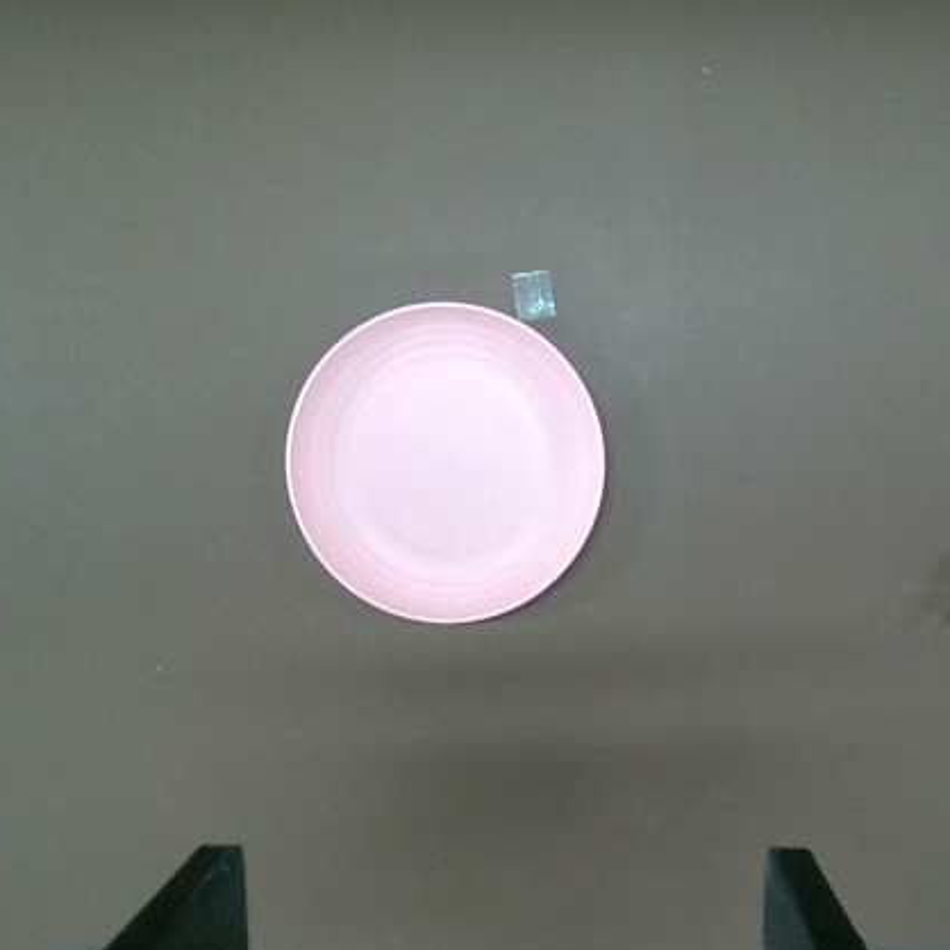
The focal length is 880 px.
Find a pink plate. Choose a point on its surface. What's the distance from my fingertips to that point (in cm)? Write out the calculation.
Where the fingertips would meet: pixel (508, 867), depth ≈ 16.4 cm
Pink plate: pixel (444, 455), depth ≈ 55.6 cm
Forward = object depth - fingertip depth = 55.6 - 16.4 = 39.2 cm
Right of the fingertips ≈ -6.5 cm
Down from the fingertips ≈ -11.2 cm
Straight-line distance = √(forward² + right² + down²) = √(39.2² + (-6.5)² + (-11.2)²) = 41.3 cm
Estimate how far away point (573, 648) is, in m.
0.573
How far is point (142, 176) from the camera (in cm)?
55.4
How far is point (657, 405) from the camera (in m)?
0.558
